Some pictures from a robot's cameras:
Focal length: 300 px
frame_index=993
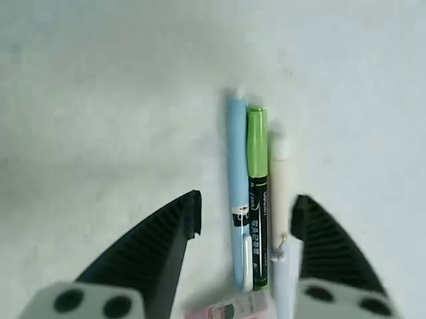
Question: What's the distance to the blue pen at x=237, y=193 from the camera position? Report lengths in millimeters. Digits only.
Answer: 181

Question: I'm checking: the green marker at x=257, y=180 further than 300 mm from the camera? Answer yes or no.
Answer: no

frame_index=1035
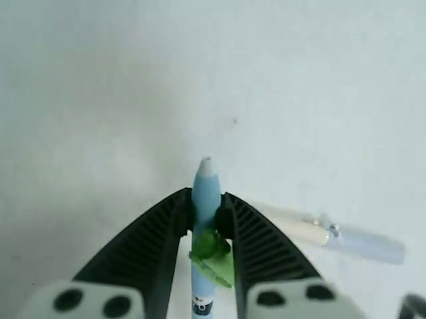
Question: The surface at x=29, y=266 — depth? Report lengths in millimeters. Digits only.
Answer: 186

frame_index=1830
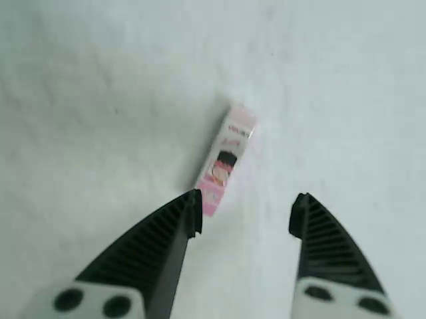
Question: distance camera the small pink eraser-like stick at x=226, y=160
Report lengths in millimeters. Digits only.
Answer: 153

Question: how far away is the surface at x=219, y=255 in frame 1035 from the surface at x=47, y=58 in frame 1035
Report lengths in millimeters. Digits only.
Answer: 150

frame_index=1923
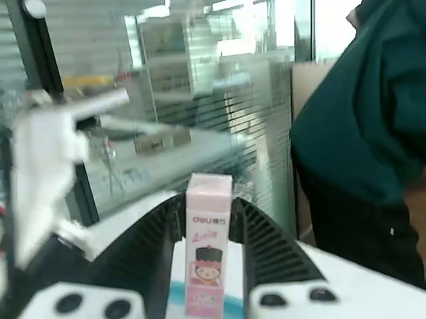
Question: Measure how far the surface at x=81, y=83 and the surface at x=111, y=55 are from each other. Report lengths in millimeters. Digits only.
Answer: 93

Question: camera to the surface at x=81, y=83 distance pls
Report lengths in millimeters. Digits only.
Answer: 634

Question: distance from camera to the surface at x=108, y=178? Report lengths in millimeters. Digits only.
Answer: 716

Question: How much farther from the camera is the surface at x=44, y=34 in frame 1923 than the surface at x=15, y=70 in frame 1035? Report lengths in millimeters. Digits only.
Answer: 358

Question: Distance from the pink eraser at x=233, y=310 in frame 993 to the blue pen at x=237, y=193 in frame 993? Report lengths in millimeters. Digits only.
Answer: 78

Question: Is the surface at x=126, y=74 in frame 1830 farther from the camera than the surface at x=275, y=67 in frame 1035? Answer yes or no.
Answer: no

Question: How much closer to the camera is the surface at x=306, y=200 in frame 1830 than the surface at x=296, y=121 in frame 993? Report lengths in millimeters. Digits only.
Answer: 66

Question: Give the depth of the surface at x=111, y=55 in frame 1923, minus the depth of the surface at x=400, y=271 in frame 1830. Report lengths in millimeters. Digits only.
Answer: 477

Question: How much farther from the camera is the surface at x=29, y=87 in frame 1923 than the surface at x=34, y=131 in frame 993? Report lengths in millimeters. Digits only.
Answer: 389

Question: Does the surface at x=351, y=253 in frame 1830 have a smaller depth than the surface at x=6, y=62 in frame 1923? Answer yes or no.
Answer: yes

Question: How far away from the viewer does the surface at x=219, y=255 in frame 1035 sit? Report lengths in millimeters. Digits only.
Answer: 129

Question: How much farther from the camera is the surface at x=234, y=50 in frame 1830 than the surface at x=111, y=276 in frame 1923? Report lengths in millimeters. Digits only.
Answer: 73

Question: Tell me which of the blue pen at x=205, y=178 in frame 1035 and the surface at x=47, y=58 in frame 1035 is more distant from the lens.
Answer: surface at x=47, y=58 in frame 1035

